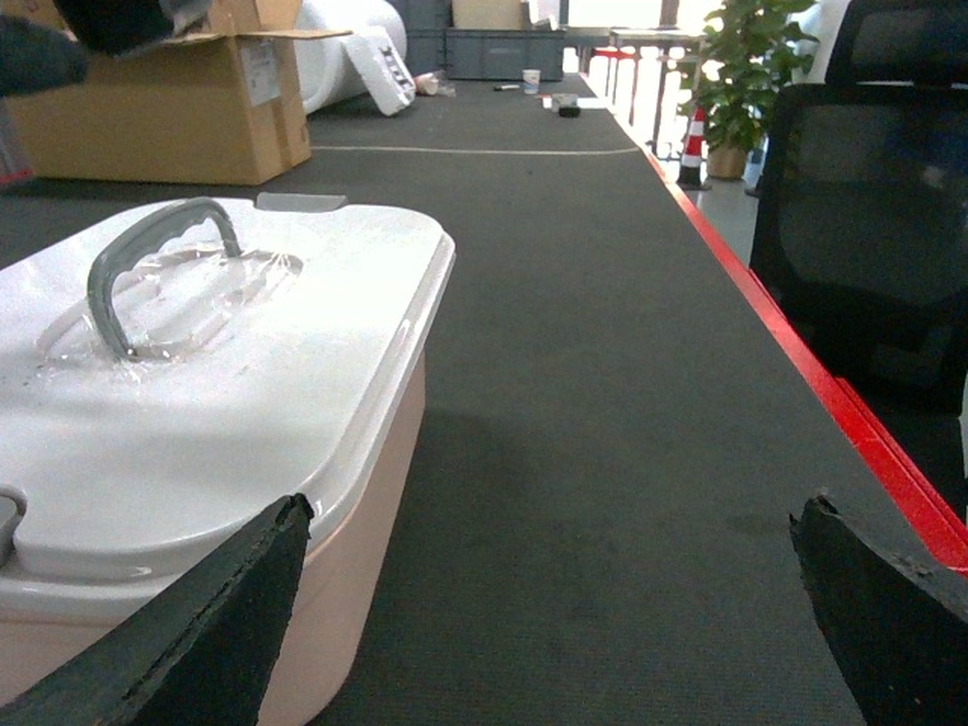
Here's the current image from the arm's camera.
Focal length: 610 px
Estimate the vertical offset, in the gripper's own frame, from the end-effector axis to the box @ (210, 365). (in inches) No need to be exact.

Down: 2 inches.

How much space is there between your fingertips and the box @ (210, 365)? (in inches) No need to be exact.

8 inches.

